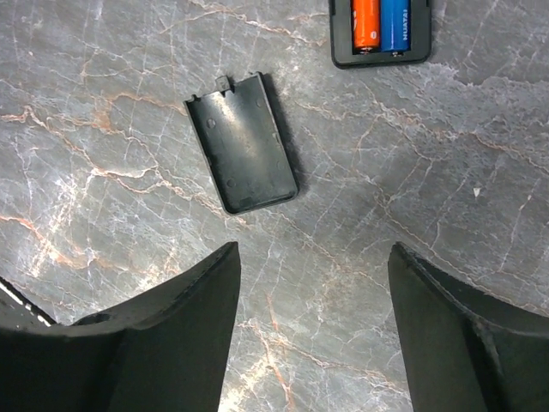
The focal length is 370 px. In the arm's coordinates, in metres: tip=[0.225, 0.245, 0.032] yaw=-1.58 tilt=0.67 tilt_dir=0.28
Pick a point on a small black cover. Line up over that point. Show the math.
Small black cover: pixel (230, 113)
Where the gripper would land: (326, 229)
Error right in the image: about -0.043 m
Error up in the image: about 0.053 m
Image right, in the arm's axes = (cos(yaw), sin(yaw)) = (cos(-1.58), sin(-1.58)) = (-0.009, -1.000)
Image up, in the arm's axes = (-sin(yaw), cos(yaw)) = (1.000, -0.009)
Move = error right * image right + error up * image up = -0.043 * (-0.009, -1.000) + 0.053 * (1.000, -0.009) = (0.053, 0.043) m
Goal = tip + move = (0.225, 0.245) + (0.053, 0.043) = (0.278, 0.288) m
Distance to move = sqrt(0.053^2 + 0.043^2) = 0.068 m
Lined up already (within 0.02 m)? 0.068 >= 0.02, so no
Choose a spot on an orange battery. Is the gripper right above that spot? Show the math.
Orange battery: pixel (369, 30)
Where the gripper would land: (326, 229)
Error right in the image: about 0.019 m
Error up in the image: about 0.082 m
Image right, in the arm's axes = (cos(yaw), sin(yaw)) = (cos(-1.58), sin(-1.58)) = (-0.009, -1.000)
Image up, in the arm's axes = (-sin(yaw), cos(yaw)) = (1.000, -0.009)
Move = error right * image right + error up * image up = 0.019 * (-0.009, -1.000) + 0.082 * (1.000, -0.009) = (0.082, -0.020) m
Goal = tip + move = (0.225, 0.245) + (0.082, -0.020) = (0.307, 0.225) m
Distance to move = sqrt(0.082^2 + (-0.020)^2) = 0.084 m
Lined up (within 0.02 m)? 0.084 >= 0.02, so no
